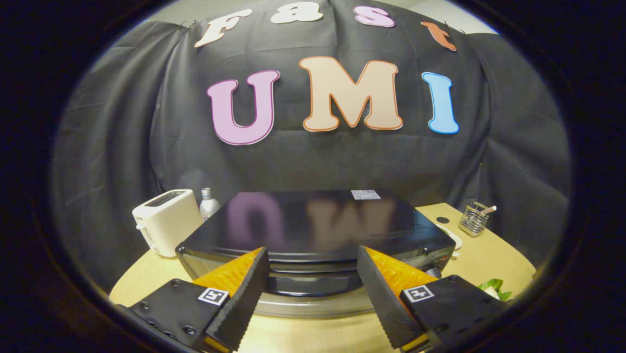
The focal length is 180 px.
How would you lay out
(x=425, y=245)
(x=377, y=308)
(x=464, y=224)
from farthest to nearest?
(x=464, y=224)
(x=425, y=245)
(x=377, y=308)

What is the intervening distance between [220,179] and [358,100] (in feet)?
2.024

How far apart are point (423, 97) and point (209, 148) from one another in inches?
34.45

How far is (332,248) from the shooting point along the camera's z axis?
169mm

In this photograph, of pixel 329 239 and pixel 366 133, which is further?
pixel 366 133

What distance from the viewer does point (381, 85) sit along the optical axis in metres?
0.532

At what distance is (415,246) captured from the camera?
0.509 feet

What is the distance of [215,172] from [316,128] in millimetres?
433

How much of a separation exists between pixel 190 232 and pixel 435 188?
36.83 inches

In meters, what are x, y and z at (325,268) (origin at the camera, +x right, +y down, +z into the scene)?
(0.012, 0.101, 0.149)

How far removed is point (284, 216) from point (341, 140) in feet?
1.418

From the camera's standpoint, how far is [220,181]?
63.8cm

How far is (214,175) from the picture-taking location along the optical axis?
631mm

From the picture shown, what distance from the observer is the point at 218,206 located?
423mm

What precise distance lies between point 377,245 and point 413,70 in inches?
29.76

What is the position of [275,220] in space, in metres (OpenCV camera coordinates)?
(-0.051, 0.068, 0.229)

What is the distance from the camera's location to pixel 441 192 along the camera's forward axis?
2.126 ft

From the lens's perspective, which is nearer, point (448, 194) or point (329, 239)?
point (329, 239)

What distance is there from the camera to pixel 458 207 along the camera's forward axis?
26.40 inches

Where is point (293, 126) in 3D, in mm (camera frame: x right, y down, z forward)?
(-68, -196, 584)

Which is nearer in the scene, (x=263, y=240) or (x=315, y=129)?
(x=263, y=240)

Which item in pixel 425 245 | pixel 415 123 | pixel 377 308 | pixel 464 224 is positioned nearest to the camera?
pixel 377 308

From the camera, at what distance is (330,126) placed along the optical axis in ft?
1.910
